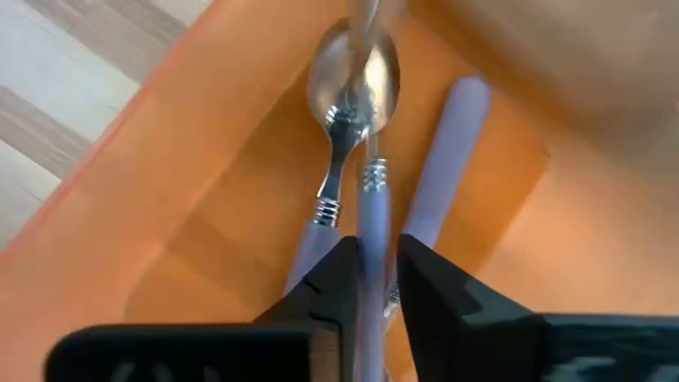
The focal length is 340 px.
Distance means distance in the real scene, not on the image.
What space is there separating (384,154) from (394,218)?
26 mm

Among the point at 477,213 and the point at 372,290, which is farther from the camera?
the point at 477,213

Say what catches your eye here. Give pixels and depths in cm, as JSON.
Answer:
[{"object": "purple spoon", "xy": [370, 202], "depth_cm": 11.7}]

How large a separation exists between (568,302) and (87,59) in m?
0.216

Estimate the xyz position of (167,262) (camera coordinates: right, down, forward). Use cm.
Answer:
(-6.7, 2.7, 12.8)

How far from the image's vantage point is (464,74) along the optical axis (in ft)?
0.465

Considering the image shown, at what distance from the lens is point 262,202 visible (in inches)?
5.23

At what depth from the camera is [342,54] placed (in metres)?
0.125

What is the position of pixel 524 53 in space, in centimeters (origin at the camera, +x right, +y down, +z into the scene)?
(7.4, -5.7, 14.1)

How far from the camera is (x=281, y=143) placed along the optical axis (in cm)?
13.3

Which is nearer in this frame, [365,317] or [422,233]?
[365,317]

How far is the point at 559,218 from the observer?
148 millimetres

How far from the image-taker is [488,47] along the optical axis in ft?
0.464

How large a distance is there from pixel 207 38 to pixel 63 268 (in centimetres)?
10.0

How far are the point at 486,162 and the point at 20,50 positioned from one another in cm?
18.0

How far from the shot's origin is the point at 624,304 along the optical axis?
0.154 meters

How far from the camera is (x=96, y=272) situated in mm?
125
